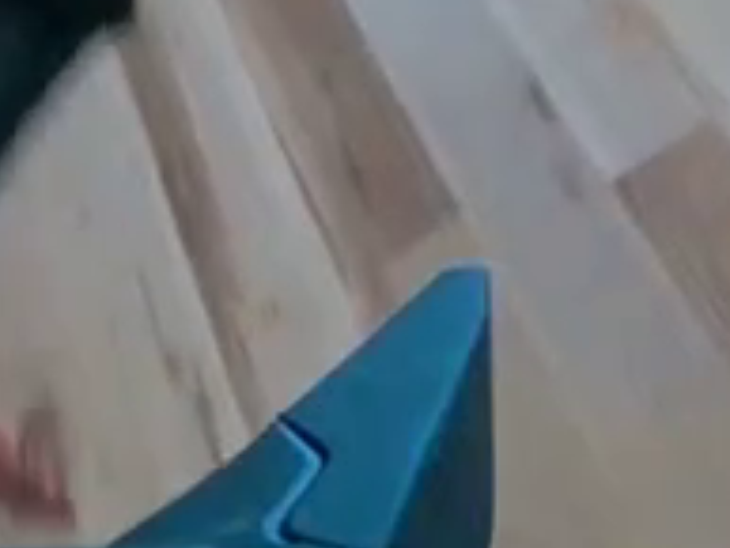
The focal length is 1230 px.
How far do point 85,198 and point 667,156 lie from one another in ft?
0.709

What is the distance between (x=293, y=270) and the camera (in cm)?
40.7

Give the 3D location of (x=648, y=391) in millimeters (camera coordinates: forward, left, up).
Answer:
(335, -78, -32)

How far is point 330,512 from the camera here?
0.068 m

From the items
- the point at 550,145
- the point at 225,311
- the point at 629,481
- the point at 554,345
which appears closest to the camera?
the point at 629,481

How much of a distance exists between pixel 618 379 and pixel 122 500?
156 mm

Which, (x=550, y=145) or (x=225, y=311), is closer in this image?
(x=550, y=145)

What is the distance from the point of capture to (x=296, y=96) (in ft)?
1.454

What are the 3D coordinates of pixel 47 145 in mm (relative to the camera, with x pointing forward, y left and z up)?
(487, 119, 50)

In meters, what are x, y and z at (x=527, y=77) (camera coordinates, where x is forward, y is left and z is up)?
(0.403, -0.054, 0.065)

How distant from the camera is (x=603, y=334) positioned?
0.349 m

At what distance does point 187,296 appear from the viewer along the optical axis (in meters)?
0.422

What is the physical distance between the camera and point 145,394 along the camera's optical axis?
1.346 ft

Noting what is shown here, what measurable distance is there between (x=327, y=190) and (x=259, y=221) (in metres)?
0.026

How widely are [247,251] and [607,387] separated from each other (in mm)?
137

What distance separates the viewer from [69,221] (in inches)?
18.21

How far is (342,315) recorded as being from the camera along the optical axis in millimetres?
391

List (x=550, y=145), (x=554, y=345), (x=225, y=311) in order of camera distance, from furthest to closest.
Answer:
(x=225, y=311) > (x=550, y=145) > (x=554, y=345)

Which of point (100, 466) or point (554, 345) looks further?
point (100, 466)

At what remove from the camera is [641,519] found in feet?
1.051

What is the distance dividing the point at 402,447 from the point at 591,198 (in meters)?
0.306

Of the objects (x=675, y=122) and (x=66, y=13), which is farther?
(x=675, y=122)

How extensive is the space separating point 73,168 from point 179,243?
6.8 cm
